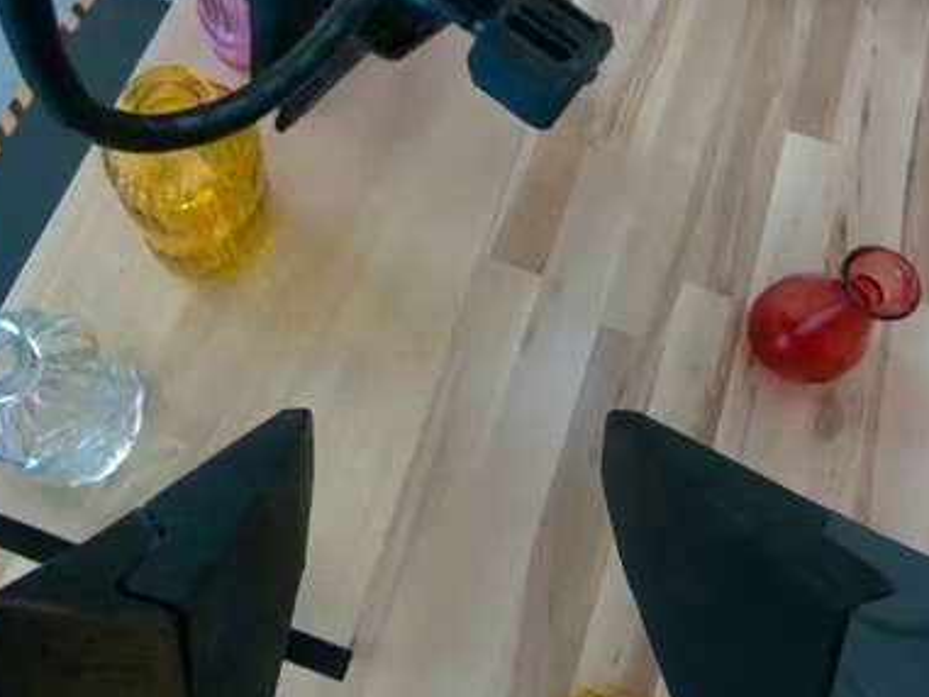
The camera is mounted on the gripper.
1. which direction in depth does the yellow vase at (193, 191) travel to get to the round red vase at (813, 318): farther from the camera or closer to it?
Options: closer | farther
farther
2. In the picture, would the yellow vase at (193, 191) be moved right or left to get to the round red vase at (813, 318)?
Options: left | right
right
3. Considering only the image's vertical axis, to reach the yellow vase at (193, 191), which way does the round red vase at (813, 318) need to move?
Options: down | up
up
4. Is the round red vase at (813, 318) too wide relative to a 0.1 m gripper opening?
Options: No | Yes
No
